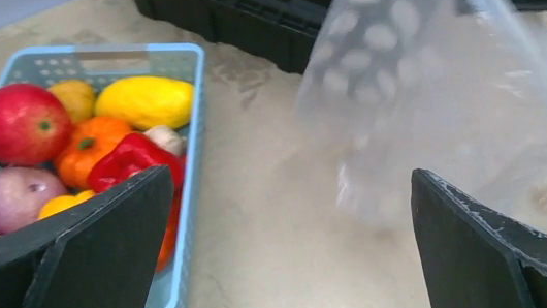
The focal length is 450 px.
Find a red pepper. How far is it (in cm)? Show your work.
Pixel: (134, 154)
Endpoints: (97, 162), (182, 162)
Apparent size = 182 - 97 = 85 px
Physical size: about 7.0 cm
Distance from the camera = focal length * physical size / apparent size = 450 * 7.0 / 85 = 37.1 cm
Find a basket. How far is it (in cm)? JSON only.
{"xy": [40, 66], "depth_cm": 50.0}
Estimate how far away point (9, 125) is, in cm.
39.0
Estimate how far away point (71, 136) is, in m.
0.45
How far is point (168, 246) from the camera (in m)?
0.40
